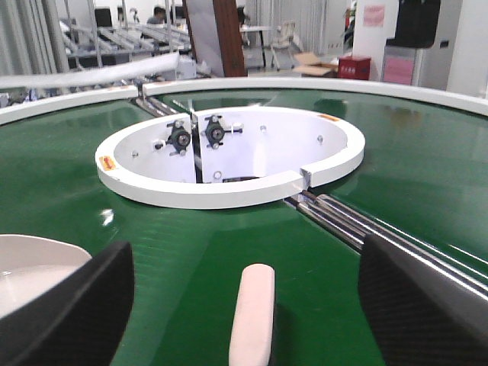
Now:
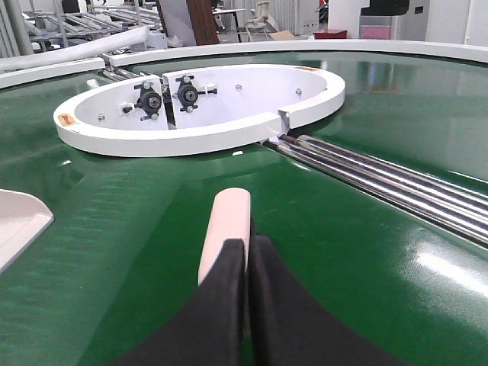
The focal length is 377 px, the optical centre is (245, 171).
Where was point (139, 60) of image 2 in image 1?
[170, 90]
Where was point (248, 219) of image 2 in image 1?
[272, 301]
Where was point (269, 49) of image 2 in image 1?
[293, 86]
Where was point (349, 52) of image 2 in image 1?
[370, 96]
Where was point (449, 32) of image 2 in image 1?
[474, 68]
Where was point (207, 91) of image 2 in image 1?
[232, 131]
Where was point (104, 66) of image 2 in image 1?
[136, 95]
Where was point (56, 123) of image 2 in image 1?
[98, 166]
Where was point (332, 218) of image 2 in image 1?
[345, 293]
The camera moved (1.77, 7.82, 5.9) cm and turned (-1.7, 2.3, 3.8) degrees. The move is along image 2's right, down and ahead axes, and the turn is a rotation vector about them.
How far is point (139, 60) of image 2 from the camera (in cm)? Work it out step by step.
In image 1: (170, 90)
Lens distortion: small
With the camera's turn undone = (170, 90) rotated by (1.7, -2.3, -3.8) degrees = (148, 83)
Disparity in y = 83 - 60 = 23 px
Pixels from centre = 83 - 171 = -88 px
Depth = (focal length × move down - pixels from centre × move ahead) / disparity = (377 × 7.82 - (-88) × 5.9) / 23 = (2948.14 - (-519.2)) / 23 = 3467.34 / 23 = 150.8 cm
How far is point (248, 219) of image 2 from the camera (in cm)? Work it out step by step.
In image 1: (272, 301)
Lens distortion: small
With the camera's turn undone = (272, 301) rotated by (1.7, -2.3, -3.8) degrees = (265, 287)
Disparity in y = 287 - 219 = 68 px
Pixels from centre = 287 - 171 = 116 px
Depth = (focal length × move down - pixels from centre × move ahead) / disparity = (377 × 7.82 - 116 × 5.9) / 68 = (2948.14 - 684.4) / 68 = 2263.74 / 68 = 33.3 cm
